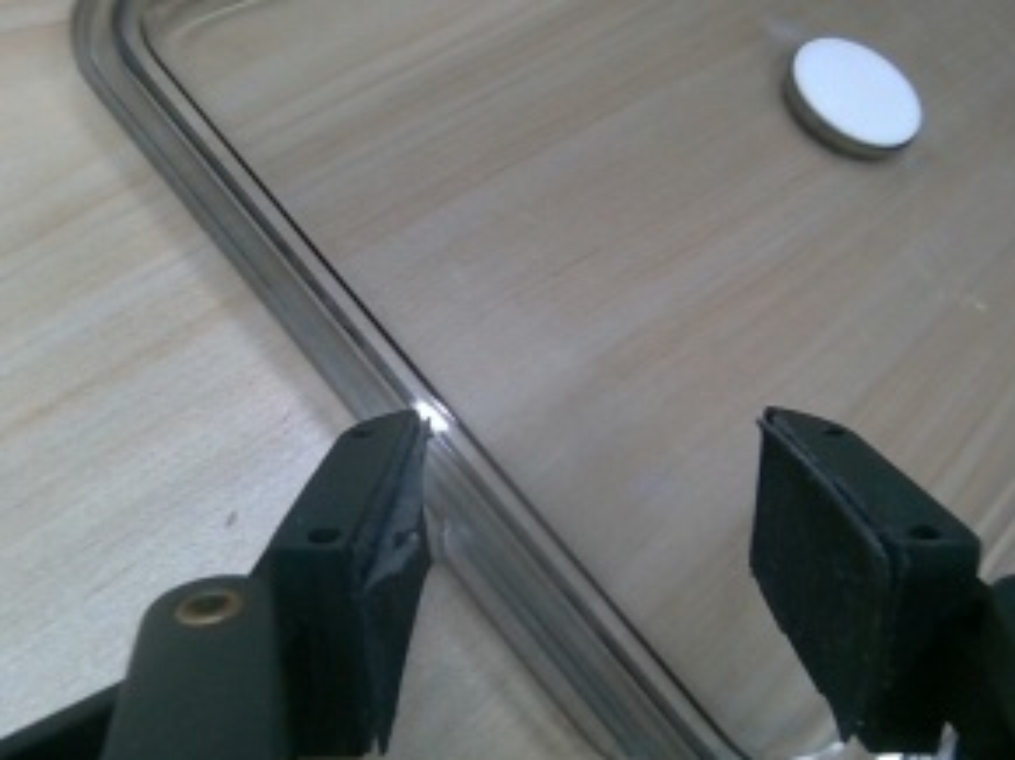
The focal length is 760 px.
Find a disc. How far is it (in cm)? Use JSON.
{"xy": [855, 96], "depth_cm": 19.4}
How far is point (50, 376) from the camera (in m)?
0.120
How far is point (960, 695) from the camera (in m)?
0.070
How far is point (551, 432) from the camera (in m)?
0.138
